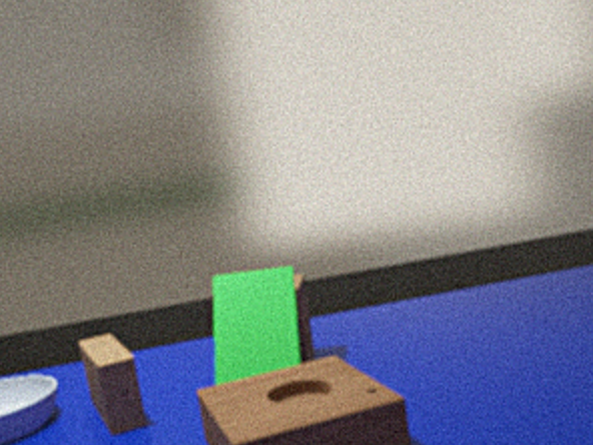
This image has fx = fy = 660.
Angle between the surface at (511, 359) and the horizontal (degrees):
0
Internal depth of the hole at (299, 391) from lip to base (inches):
0.4
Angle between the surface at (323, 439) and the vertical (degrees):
0
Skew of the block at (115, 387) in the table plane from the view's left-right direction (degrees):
63
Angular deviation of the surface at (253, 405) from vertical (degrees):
90
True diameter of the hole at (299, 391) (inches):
1.7
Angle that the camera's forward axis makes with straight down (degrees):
84
